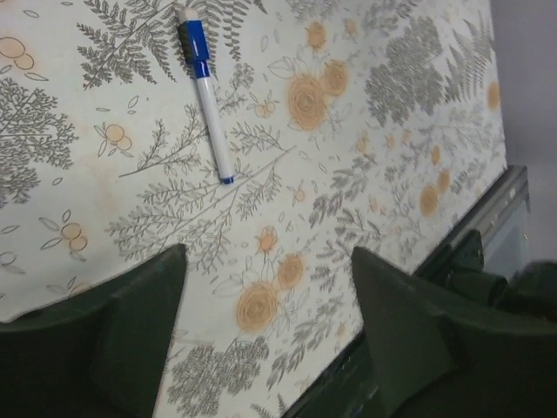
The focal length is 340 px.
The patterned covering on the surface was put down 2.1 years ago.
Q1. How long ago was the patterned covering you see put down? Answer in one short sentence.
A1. It was put down 2.1 years ago.

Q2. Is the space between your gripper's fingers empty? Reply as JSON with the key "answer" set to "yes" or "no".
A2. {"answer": "yes"}

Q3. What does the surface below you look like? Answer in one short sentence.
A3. It is a pale surface printed with grey leaves and orange flowers.

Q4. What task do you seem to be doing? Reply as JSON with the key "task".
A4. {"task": "reaching for a marker pen to pick it up"}

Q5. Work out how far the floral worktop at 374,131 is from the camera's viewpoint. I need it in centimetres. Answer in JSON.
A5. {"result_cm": 33.8}

